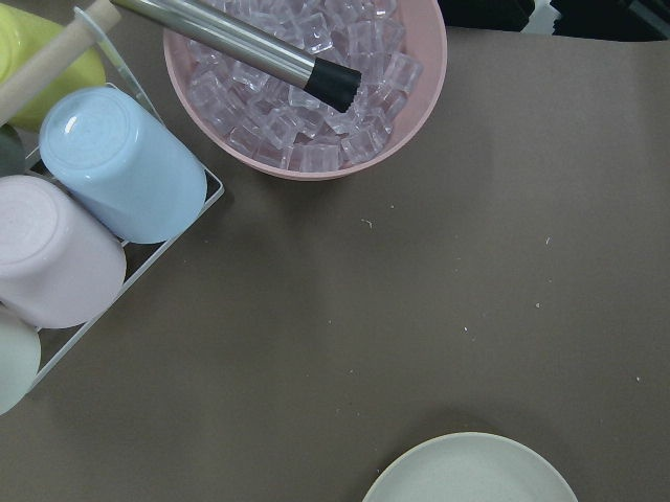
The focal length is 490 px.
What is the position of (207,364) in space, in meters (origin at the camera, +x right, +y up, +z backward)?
(-0.104, -0.090, -0.395)

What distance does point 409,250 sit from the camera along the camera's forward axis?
1.398 feet

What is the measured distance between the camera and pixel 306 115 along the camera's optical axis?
0.377m

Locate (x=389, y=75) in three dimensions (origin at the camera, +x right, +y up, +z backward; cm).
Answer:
(4.3, 14.2, -38.8)

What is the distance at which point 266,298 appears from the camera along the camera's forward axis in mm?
407

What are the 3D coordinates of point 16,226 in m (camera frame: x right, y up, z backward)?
(-0.159, 0.014, -0.242)

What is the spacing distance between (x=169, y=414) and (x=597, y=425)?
1.199 ft

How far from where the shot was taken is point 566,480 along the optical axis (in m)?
0.419

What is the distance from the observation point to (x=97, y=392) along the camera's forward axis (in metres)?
0.383

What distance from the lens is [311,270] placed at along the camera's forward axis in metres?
0.414

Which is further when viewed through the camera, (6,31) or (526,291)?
(526,291)

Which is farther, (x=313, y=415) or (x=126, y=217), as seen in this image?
(x=313, y=415)

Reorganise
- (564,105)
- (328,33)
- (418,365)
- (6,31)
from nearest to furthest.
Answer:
(6,31)
(328,33)
(418,365)
(564,105)

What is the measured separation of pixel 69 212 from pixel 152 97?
201 mm

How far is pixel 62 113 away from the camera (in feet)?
0.831

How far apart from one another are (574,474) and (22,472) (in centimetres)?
44.9

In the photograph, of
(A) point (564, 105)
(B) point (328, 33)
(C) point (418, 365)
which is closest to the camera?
(B) point (328, 33)

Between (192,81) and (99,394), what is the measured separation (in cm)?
25.2

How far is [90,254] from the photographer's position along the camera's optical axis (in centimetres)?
27.3

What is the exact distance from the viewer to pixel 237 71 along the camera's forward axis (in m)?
0.370

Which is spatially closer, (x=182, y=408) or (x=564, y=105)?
(x=182, y=408)

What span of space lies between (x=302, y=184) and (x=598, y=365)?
1.011ft

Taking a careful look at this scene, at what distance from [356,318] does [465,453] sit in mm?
142
